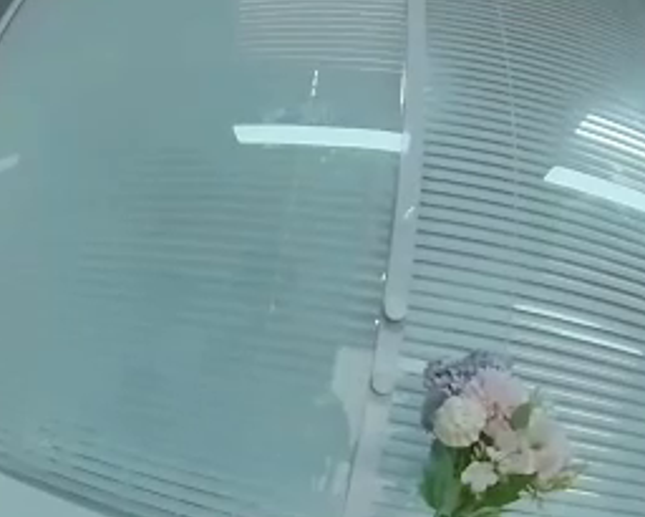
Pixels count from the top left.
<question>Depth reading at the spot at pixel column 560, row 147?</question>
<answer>Its depth is about 57.8 centimeters.</answer>
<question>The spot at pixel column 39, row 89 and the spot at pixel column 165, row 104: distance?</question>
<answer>I'd say 37.6 centimeters.</answer>
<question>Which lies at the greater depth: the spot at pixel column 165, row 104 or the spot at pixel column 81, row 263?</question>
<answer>The more distant is the spot at pixel column 165, row 104.</answer>
